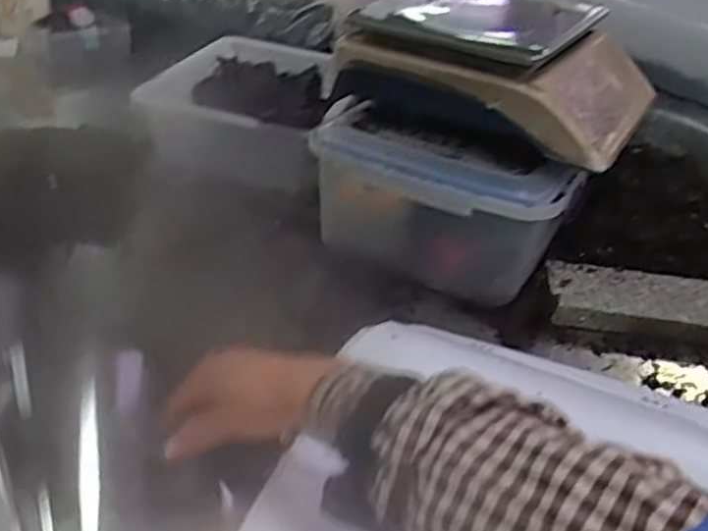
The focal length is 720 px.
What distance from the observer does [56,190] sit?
0.898 metres

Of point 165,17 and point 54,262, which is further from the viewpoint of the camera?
point 165,17

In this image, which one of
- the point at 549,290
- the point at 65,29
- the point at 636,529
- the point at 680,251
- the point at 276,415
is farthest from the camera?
the point at 65,29

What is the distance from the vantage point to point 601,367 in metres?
0.773

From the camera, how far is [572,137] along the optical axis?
2.427 ft

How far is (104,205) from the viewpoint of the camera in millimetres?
925

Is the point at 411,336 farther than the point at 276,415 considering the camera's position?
Yes

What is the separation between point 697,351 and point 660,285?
0.316 ft

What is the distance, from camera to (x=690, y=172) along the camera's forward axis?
3.303ft

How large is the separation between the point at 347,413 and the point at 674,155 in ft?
2.705

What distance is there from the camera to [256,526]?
508mm

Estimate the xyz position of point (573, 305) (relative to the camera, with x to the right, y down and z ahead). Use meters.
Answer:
(0.253, 0.046, 0.820)

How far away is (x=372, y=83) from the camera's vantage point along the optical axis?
851 mm

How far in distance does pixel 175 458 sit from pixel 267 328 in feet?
0.913

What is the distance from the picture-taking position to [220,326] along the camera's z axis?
763mm

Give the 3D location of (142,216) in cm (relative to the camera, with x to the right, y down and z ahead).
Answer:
(-27.5, -6.4, 93.6)

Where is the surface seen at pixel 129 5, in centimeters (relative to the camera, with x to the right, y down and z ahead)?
(-44.6, -51.6, 143.0)

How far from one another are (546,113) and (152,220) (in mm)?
512

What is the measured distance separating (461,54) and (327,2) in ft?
1.958

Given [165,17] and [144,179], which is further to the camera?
[165,17]

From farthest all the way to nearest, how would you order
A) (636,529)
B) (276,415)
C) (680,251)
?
1. (680,251)
2. (276,415)
3. (636,529)

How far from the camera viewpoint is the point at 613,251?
0.899 meters

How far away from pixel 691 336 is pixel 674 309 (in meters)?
0.039
